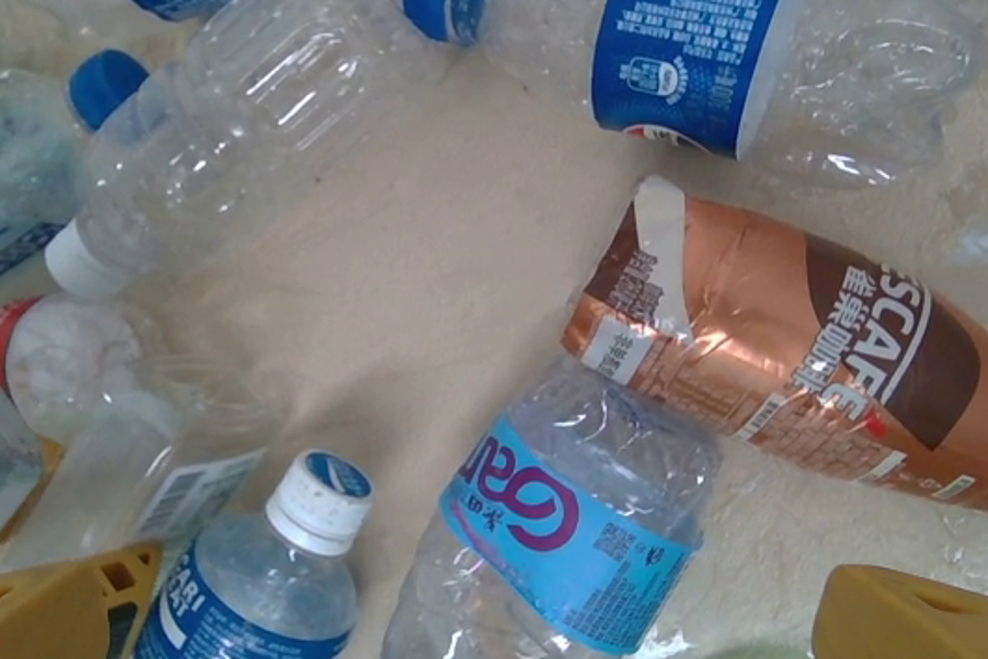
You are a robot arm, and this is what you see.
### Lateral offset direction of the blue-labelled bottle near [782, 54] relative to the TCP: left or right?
Right, I think.

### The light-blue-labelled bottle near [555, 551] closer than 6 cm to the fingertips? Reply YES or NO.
NO

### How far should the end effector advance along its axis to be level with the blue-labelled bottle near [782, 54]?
Roughly 0.117 m.

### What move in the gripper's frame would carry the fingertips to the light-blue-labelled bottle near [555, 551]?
Move 0.026 m right, 0.069 m down and 0.082 m forward.

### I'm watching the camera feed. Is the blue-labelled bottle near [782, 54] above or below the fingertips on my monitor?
In the image, the blue-labelled bottle near [782, 54] is above the fingertips.

